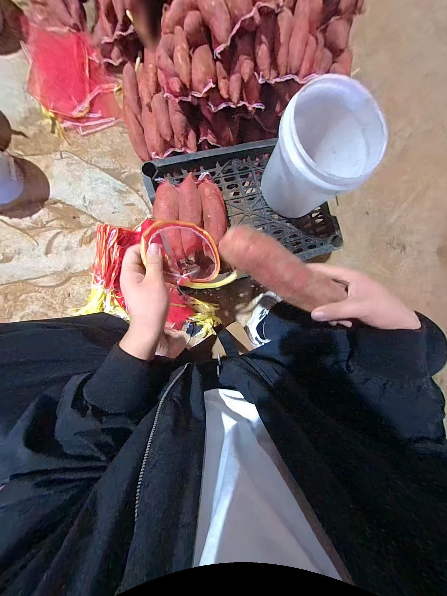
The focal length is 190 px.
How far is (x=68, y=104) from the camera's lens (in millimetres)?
709

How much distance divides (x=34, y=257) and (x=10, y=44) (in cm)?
85.1

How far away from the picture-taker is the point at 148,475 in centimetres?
18.0

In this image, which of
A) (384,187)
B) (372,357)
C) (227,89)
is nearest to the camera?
(372,357)

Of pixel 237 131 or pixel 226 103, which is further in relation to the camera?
pixel 237 131

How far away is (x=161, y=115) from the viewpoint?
581 millimetres

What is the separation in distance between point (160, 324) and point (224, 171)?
0.466m

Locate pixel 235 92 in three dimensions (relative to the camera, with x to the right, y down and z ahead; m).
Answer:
(0.033, -0.578, 0.533)

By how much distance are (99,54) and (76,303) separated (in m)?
0.939

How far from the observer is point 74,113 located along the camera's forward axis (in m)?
0.708

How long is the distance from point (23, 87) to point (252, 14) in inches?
33.90

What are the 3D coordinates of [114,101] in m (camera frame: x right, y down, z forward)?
(-0.437, -0.786, 0.759)

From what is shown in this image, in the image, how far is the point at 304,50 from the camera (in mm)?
482

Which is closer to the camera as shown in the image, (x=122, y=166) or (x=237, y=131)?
(x=237, y=131)

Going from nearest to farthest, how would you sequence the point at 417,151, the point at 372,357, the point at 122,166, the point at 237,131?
the point at 372,357, the point at 237,131, the point at 122,166, the point at 417,151

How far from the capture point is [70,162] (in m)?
0.735

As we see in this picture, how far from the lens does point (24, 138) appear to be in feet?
2.324

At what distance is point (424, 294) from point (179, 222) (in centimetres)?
138.3

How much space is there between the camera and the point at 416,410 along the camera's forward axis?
277 millimetres

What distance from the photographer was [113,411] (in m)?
0.276

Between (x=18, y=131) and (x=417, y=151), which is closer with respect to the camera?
(x=18, y=131)

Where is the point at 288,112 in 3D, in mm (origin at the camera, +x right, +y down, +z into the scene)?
(117, -336, 345)

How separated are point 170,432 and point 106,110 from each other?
1.126 metres
